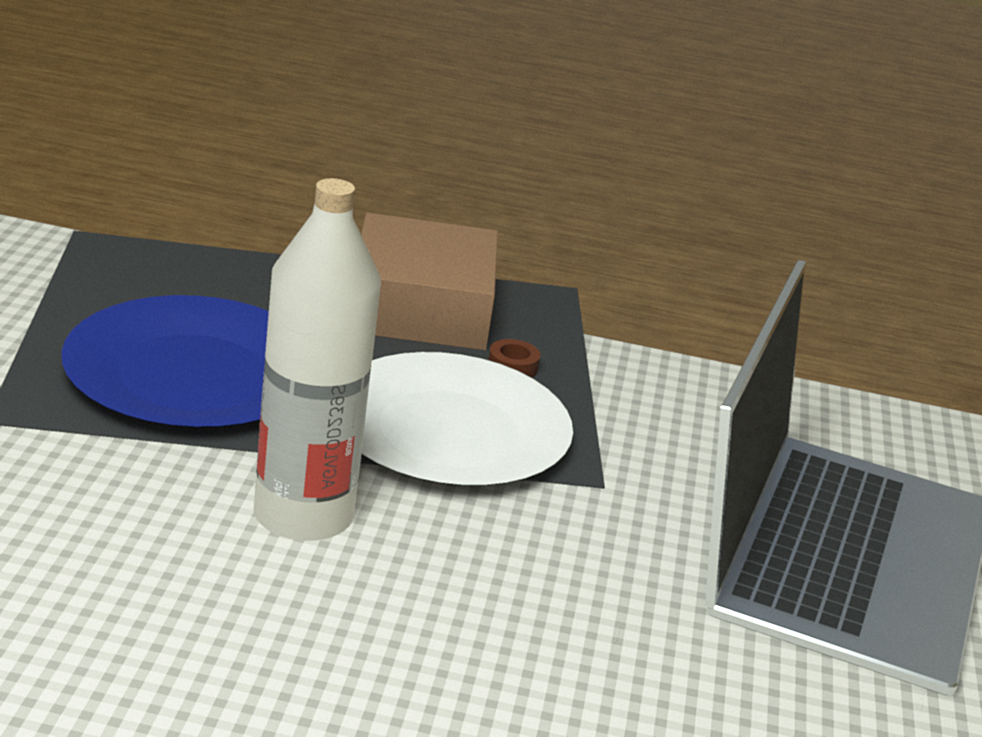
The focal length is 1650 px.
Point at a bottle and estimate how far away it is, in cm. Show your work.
Pixel: (317, 373)
Opposite edges: (265, 355), (371, 363)
Span in the image = √((371 - 265)² + (363 - 355)²) = 106 px
True span ≈ 8.6 cm
Distance from the camera = focal length × true span / span in the image = 1650 × 8.6 / 106 = 133.9 cm
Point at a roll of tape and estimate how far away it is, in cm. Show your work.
Pixel: (515, 355)
Opposite edges: (492, 345), (538, 364)
Span in the image = √((538 - 492)² + (364 - 345)²) = 50 px
True span ≈ 5.4 cm
Distance from the camera = focal length × true span / span in the image = 1650 × 5.4 / 50 = 178.2 cm
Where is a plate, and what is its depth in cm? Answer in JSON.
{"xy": [173, 359], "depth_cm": 162.0}
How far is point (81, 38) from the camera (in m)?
4.308
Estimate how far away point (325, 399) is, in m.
1.336
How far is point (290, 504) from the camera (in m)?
1.388
